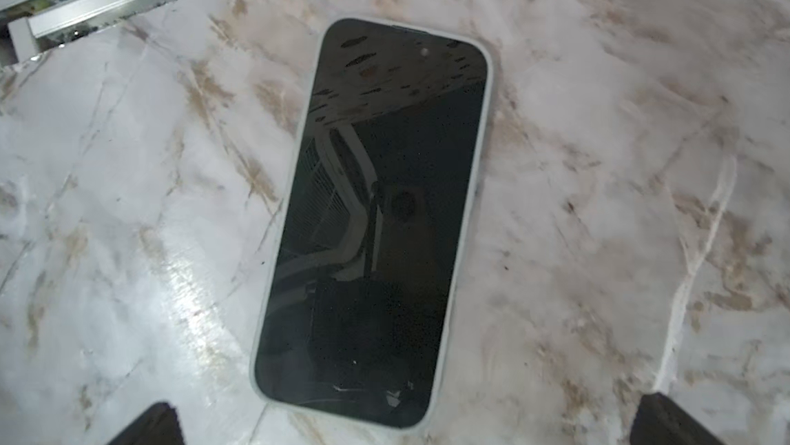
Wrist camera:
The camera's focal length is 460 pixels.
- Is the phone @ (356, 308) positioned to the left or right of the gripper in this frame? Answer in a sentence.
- Relative to the end effector, the phone @ (356, 308) falls on the left.
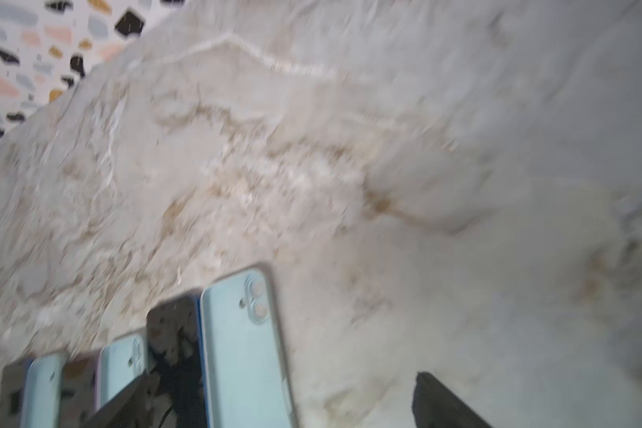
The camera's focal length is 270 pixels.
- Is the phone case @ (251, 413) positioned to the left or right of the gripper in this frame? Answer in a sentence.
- Relative to the end effector, the phone case @ (251, 413) falls on the left.
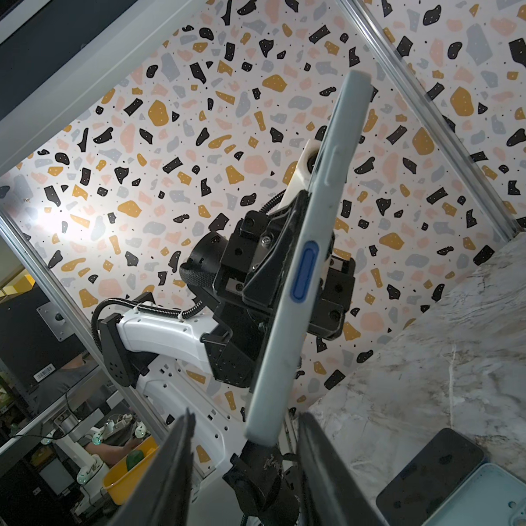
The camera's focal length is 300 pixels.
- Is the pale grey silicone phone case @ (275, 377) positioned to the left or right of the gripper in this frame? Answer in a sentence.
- Relative to the end effector, the pale grey silicone phone case @ (275, 377) falls on the right.
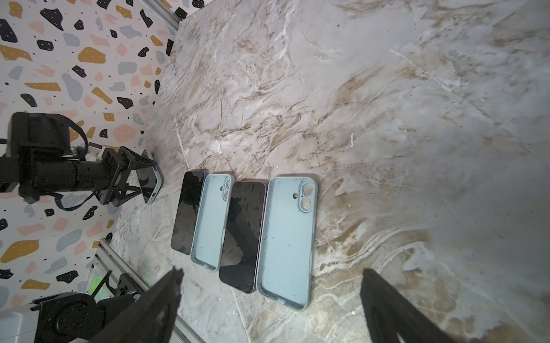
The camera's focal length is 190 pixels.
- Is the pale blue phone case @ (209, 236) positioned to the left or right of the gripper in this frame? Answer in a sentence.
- Relative to the end effector, the pale blue phone case @ (209, 236) falls on the left.
